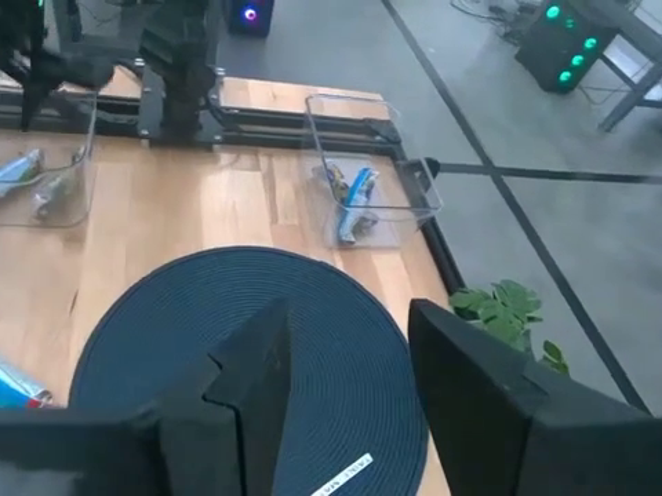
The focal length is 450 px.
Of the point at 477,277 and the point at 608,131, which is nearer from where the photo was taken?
the point at 477,277

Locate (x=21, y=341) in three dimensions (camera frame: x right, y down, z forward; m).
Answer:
(-0.321, 0.096, 0.438)

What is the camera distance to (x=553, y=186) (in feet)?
7.968

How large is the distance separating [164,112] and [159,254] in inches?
9.45

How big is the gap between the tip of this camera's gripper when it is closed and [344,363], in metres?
0.439

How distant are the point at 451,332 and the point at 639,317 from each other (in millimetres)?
2340

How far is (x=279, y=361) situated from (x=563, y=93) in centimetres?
374.6

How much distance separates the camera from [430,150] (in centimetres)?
232.9

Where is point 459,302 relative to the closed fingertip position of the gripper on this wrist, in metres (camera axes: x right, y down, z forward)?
(0.139, 0.043, 0.396)

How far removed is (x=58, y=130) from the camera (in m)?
0.620

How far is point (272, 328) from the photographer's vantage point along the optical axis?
0.082 m

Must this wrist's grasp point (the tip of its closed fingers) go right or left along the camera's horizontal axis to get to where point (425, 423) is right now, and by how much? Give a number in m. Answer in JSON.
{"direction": "right", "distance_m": 0.104}

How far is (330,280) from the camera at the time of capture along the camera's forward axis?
0.598 metres

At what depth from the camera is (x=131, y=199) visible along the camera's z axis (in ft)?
1.934

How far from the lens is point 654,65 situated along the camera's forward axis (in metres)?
2.832

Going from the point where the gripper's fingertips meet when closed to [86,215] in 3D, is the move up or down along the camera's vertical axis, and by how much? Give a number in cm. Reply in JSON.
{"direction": "up", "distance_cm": 6.0}

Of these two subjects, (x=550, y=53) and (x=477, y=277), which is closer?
(x=477, y=277)

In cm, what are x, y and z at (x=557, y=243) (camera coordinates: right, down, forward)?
(106.1, -2.3, 214.1)

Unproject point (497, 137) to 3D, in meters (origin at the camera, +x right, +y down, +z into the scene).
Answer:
(0.949, -0.639, 2.601)

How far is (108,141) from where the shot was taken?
25.29 inches

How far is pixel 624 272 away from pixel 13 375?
2.423 metres

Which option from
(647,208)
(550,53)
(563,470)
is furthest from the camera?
(550,53)

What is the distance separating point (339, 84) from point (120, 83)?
1.931m

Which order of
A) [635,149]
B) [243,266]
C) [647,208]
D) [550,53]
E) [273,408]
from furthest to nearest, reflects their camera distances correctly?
[550,53] > [635,149] > [647,208] > [243,266] > [273,408]

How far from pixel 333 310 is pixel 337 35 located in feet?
8.902

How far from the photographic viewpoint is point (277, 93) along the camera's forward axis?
2.724 ft

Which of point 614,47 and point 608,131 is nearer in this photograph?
point 608,131
